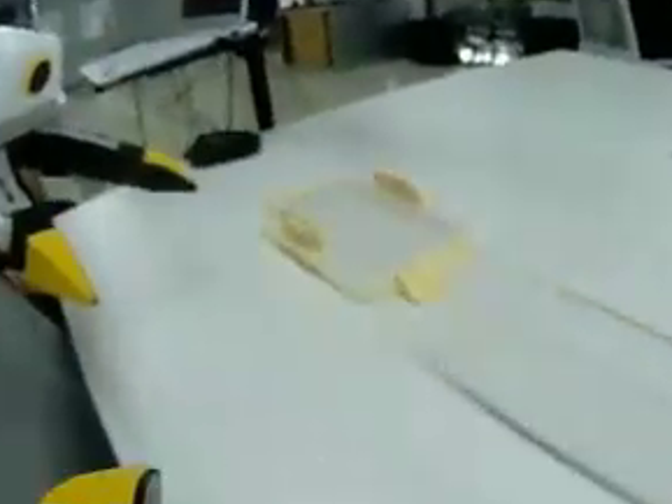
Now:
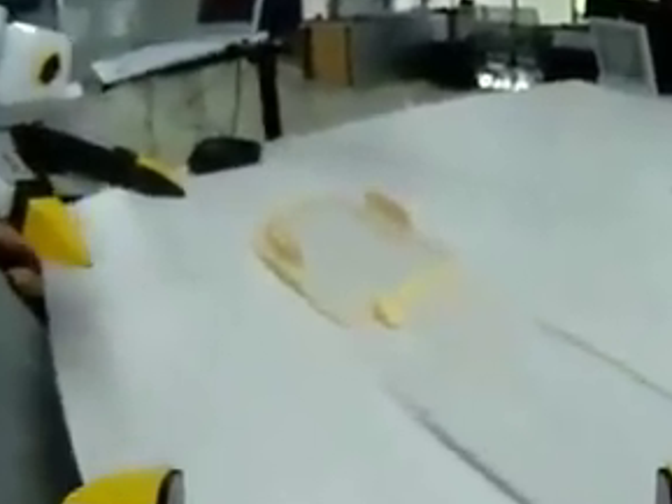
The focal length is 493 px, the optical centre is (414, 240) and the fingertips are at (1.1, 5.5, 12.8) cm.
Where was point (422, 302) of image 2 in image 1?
[442, 275]
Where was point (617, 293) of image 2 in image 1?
[628, 257]
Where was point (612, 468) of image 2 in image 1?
[644, 422]
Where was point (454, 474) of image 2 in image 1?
[488, 435]
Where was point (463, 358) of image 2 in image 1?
[489, 327]
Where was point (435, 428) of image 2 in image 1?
[467, 392]
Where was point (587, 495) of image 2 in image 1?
[623, 448]
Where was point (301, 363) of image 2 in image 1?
[332, 344]
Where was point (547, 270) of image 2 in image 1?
[558, 238]
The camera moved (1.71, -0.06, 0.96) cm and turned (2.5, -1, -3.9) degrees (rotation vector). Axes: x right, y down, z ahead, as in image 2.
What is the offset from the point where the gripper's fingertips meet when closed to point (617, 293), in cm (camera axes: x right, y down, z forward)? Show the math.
Same point in image 1: (628, 257)
Lens distortion: too large to triangulate
Depth by eye ≈ 33.8 cm
Right of the camera ≈ 14.8 cm
Down from the camera ≈ 3.9 cm
Offset = (right, down, depth) - fingertips = (14.8, 3.9, 33.8) - (1.1, 5.5, 12.8) = (13.7, -1.6, 21.0) cm
Is that point where the fingertips would close? no
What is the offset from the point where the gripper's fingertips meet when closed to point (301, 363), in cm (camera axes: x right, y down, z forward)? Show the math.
Same point in image 1: (332, 344)
Lens distortion: too large to triangulate
Depth by eye ≈ 27.9 cm
Right of the camera ≈ -6.7 cm
Down from the camera ≈ 7.3 cm
Offset = (right, down, depth) - fingertips = (-6.7, 7.3, 27.9) - (1.1, 5.5, 12.8) = (-7.8, 1.8, 15.1) cm
Is that point where the fingertips would close? no
